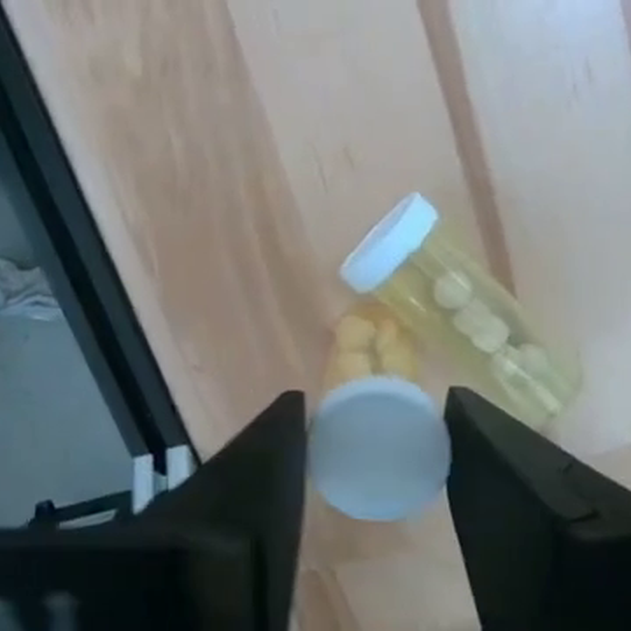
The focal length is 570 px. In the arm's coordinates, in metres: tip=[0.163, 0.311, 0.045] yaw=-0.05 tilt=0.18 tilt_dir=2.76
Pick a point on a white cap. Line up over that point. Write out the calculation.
White cap: at (391, 242)
Where the gripper would land: (368, 415)
Offset right in the image ≈ 0.003 m
Offset up in the image ≈ 0.029 m
Image right, in the arm's axes = (cos(yaw), sin(yaw)) = (cos(-0.05), sin(-0.05)) = (0.999, -0.050)
Image up, in the arm's axes = (-sin(yaw), cos(yaw)) = (0.050, 0.999)
Move = offset right * image right + offset up * image up = 0.003 * (0.999, -0.050) + 0.029 * (0.050, 0.999) = (0.004, 0.029) m
Goal = tip + move = (0.163, 0.311) + (0.004, 0.029) = (0.167, 0.340) m
Distance to move = sqrt(0.004^2 + 0.029^2) = 0.029 m
Lined up to begin with (within 0.02 m)? 0.029 >= 0.02, so no
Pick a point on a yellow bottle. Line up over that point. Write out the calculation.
Yellow bottle: at (458, 290)
Where the gripper would land: (368, 415)
Offset right in the image ≈ 0.019 m
Offset up in the image ≈ 0.013 m
Image right, in the arm's axes = (cos(yaw), sin(yaw)) = (cos(-0.05), sin(-0.05)) = (0.999, -0.050)
Image up, in the arm's axes = (-sin(yaw), cos(yaw)) = (0.050, 0.999)
Move = offset right * image right + offset up * image up = 0.019 * (0.999, -0.050) + 0.013 * (0.050, 0.999) = (0.020, 0.012) m
Goal = tip + move = (0.163, 0.311) + (0.020, 0.012) = (0.183, 0.323) m
Distance to move = sqrt(0.020^2 + 0.012^2) = 0.023 m
Lined up to begin with (within 0.02 m)? 0.023 >= 0.02, so no
